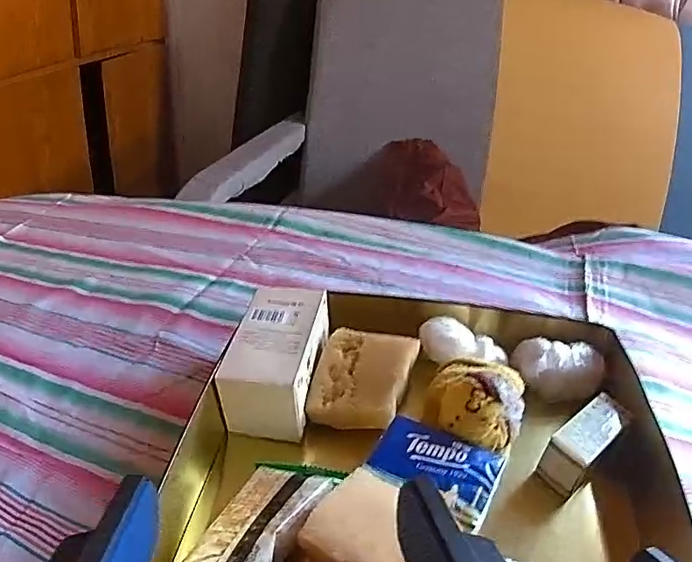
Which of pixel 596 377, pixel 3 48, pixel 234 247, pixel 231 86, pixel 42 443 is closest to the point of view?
pixel 42 443

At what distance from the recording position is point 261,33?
101.8cm

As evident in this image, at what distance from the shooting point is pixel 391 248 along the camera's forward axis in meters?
0.548

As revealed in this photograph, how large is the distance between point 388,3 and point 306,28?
18.8 cm

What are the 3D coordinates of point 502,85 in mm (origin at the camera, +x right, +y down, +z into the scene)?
(300, -371, 939)

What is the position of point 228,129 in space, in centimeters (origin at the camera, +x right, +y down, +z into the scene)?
(-28.2, -38.2, 128.4)

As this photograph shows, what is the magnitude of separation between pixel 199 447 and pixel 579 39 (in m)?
0.981

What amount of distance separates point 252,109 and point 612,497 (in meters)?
1.016

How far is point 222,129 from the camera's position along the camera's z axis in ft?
4.223

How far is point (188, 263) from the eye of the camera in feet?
1.679

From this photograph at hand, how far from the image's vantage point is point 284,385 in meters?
0.293

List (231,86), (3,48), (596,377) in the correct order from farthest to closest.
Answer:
(231,86) > (3,48) > (596,377)

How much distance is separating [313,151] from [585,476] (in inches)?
34.69

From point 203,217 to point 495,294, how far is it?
33.6 centimetres

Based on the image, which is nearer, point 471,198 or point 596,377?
point 596,377

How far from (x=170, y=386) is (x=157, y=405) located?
20 millimetres

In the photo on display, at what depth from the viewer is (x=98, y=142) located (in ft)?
3.521

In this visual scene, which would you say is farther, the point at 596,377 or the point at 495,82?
the point at 495,82

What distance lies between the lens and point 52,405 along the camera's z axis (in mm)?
328

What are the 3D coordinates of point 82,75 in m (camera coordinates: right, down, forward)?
(-0.539, -0.454, 0.986)

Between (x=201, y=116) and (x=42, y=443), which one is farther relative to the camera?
(x=201, y=116)

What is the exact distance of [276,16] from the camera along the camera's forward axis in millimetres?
1001

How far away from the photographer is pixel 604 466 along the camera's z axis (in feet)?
1.017
